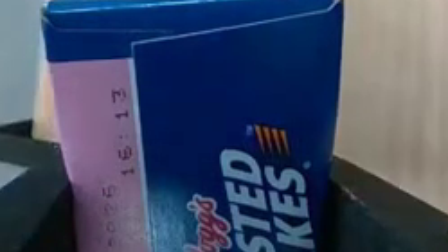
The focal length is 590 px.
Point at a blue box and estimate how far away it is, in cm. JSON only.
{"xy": [195, 24], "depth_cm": 7.5}
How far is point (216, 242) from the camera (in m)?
0.083
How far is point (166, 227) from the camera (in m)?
0.083
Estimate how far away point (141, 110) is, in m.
0.079
